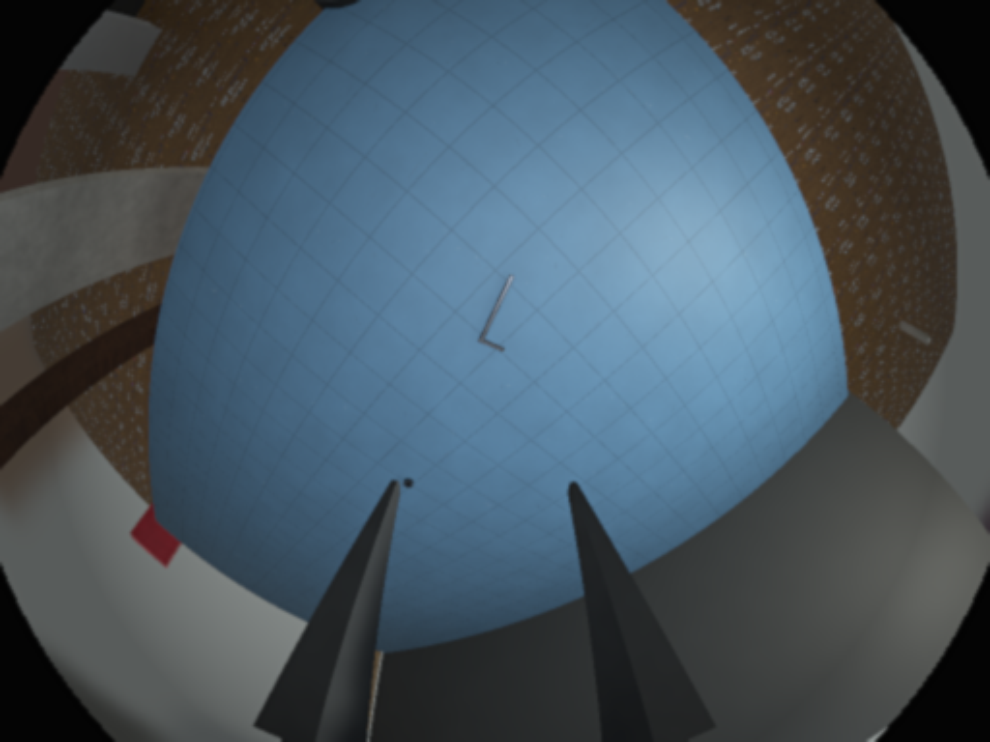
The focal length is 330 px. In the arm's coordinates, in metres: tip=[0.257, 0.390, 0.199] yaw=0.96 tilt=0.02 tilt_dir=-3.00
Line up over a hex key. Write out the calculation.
Hex key: pixel (494, 313)
Going straight down, the gripper lands at: (488, 312)
Offset right in the image ≈ 0.006 m
Offset up in the image ≈ 0.000 m
Image right, in the arm's axes = (cos(yaw), sin(yaw)) = (cos(0.96), sin(0.96)) = (0.574, 0.819)
Image up, in the arm's axes = (-sin(yaw), cos(yaw)) = (-0.819, 0.574)
Move = offset right × image right + offset up × image up = 0.006 × (0.574, 0.819) + 0.000 × (-0.819, 0.574) = (0.003, 0.005) m
Target = tip + move = (0.257, 0.390) + (0.003, 0.005) = (0.260, 0.395) m
Distance to move = √(0.003² + 0.005²) = 0.006 m
Lined up already (within 0.02 m)? 0.006 < 0.02, so yes
